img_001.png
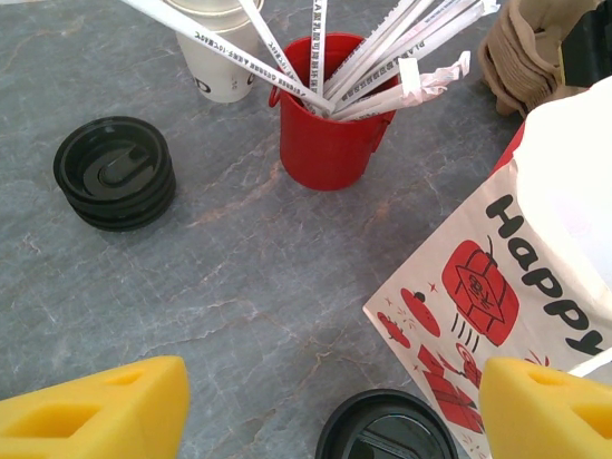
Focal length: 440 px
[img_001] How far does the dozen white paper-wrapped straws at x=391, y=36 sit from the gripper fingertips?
306 mm

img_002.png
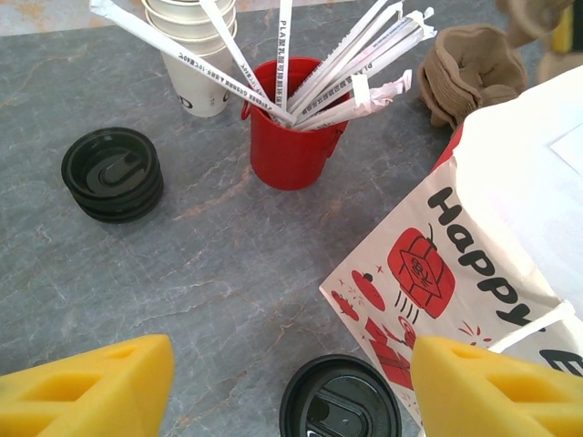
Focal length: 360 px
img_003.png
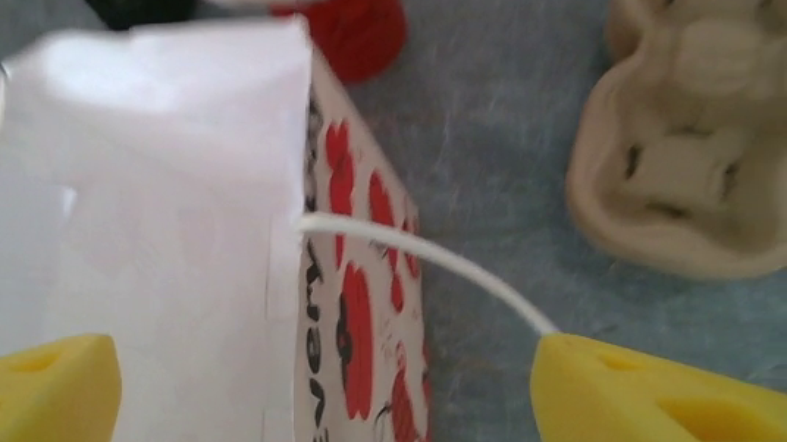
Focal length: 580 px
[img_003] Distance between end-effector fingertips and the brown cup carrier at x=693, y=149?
311 mm

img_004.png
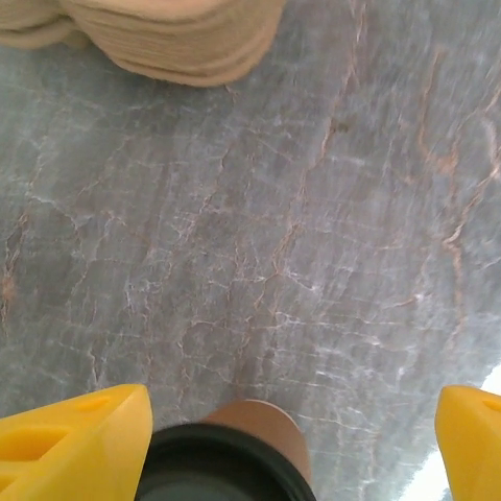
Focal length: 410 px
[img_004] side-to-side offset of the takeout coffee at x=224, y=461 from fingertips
left: 23 mm

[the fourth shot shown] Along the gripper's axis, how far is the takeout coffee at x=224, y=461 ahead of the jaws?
27 mm

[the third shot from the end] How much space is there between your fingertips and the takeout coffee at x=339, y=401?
186 mm

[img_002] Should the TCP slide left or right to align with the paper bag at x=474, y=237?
right

